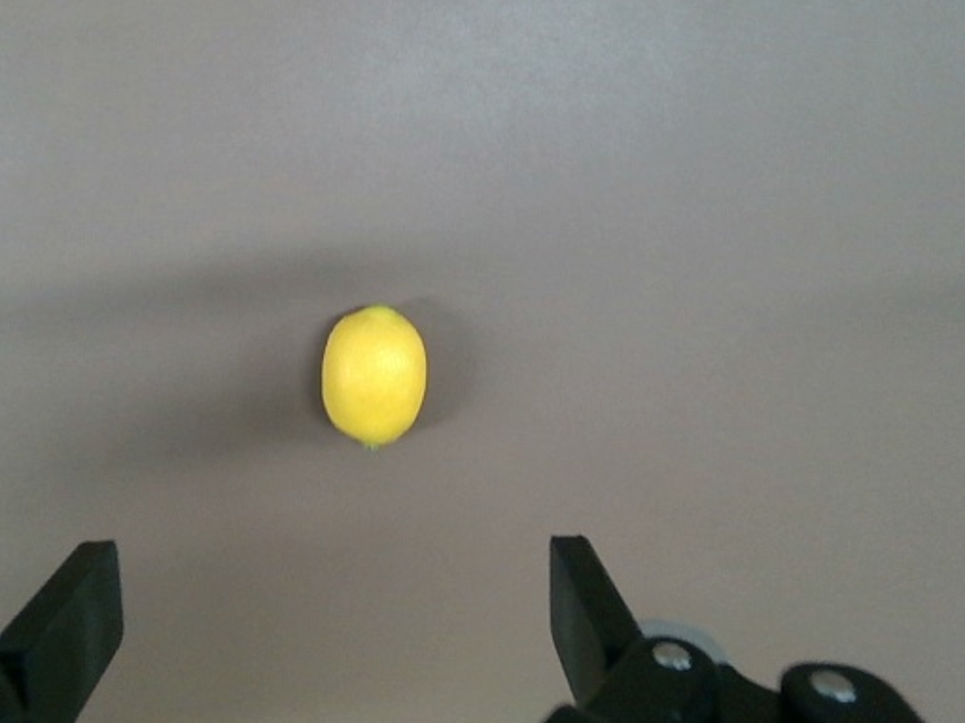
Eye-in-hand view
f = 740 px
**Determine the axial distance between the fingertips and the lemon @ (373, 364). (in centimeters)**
26

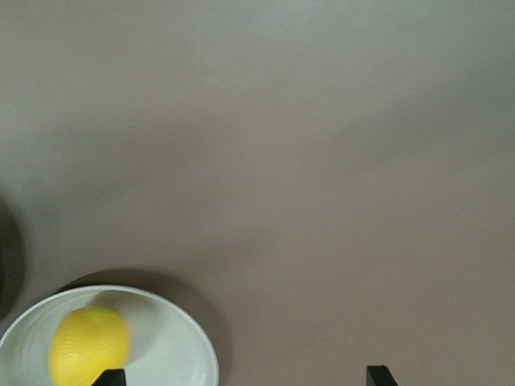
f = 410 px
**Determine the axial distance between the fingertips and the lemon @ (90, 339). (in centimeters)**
16

